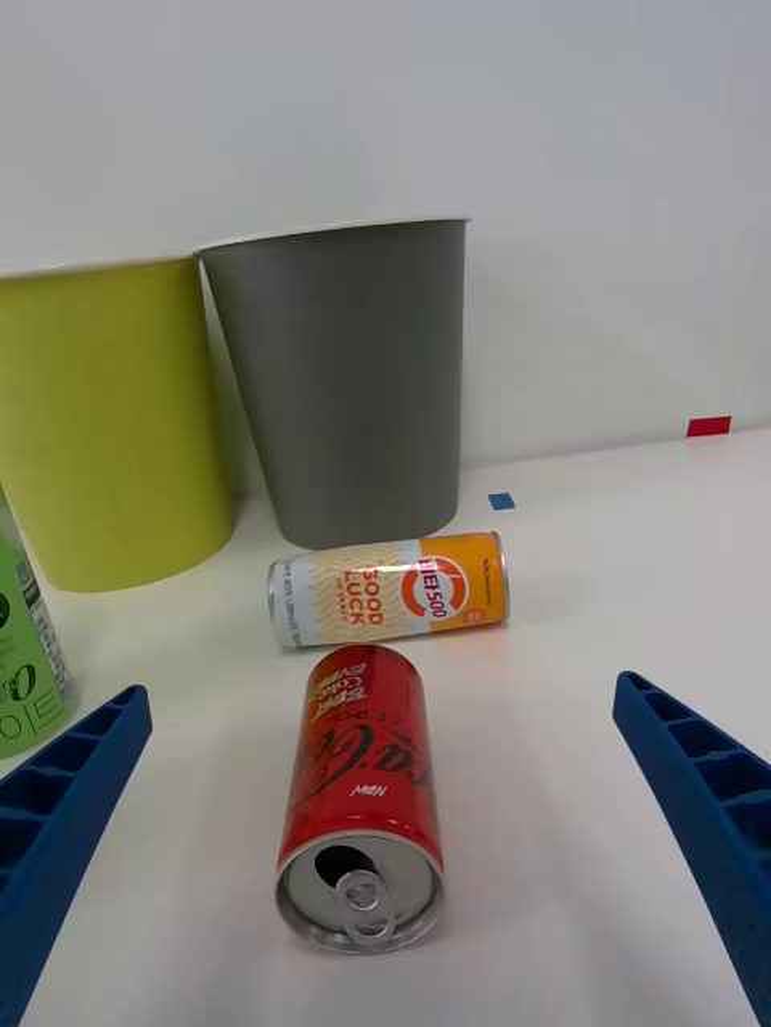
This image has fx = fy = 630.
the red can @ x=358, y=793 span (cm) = 11
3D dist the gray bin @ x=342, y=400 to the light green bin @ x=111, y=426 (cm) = 16
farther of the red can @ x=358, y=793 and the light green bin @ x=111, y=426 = light green bin
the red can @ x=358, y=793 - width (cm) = 5
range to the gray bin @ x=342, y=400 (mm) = 438
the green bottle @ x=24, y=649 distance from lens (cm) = 31
